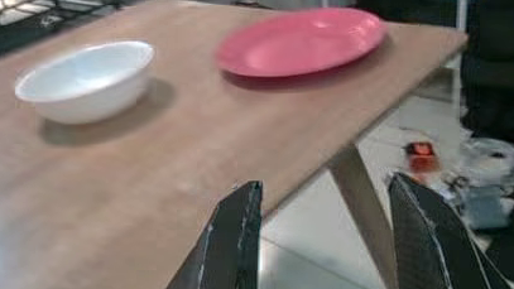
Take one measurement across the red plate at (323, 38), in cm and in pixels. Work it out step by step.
True span ~ 20.1 cm
Edge pixels: (216, 54), (385, 30)
Span in pixels = sqrt((385 - 216)**2 + (54 - 30)**2) = 171 px
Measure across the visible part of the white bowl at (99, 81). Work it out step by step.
True span ~ 12.4 cm
Edge pixels: (24, 100), (146, 70)
Span in pixels = sqrt((146 - 24)**2 + (100 - 70)**2) = 126 px
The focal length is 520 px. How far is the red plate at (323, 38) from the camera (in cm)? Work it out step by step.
Depth = focal length * true span / span in pixels = 520 * 20.1 / 171 = 61.1 cm
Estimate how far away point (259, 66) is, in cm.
59.7
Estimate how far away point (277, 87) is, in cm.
55.3
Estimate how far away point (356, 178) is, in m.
0.656
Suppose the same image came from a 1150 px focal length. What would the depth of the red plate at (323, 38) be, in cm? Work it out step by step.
Depth = focal length * true span / span in pixels = 1150 * 20.1 / 171 = 135.2 cm
